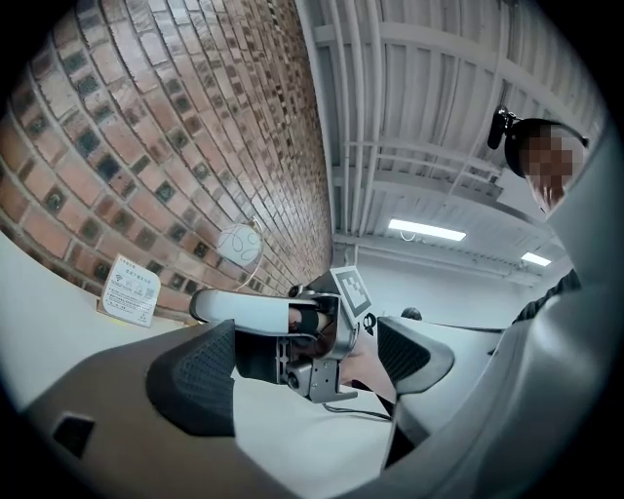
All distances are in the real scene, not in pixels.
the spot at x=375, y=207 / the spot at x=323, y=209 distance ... 1324 mm
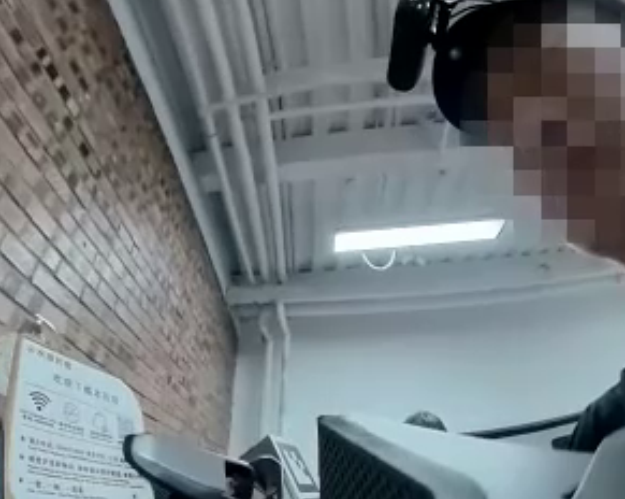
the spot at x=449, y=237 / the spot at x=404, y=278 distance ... 906 mm
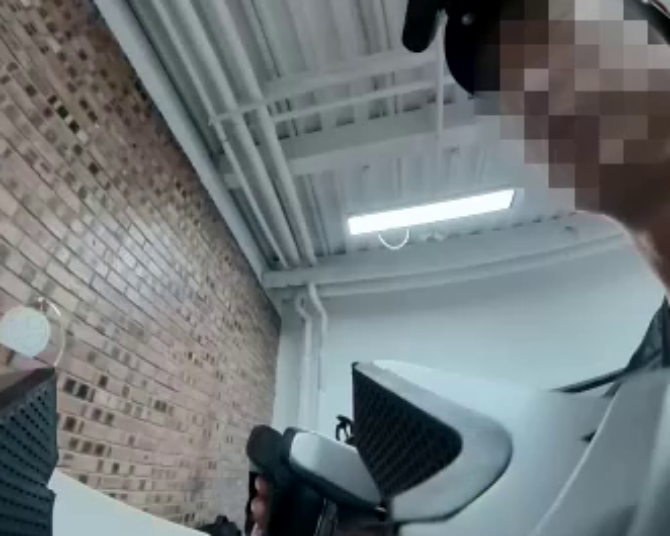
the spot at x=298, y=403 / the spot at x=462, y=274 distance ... 2097 mm
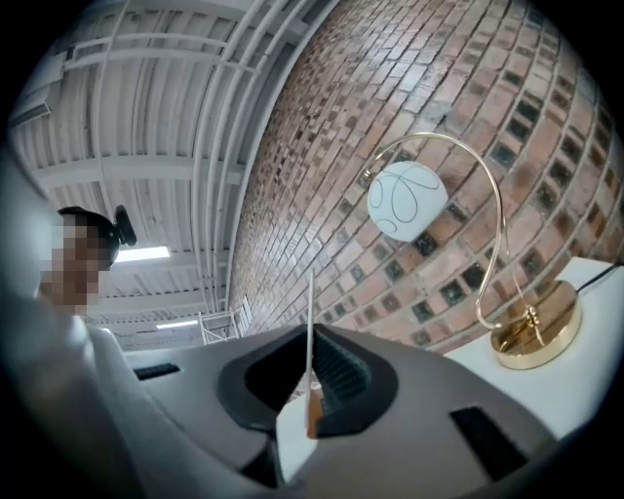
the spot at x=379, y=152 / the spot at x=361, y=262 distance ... 322 mm
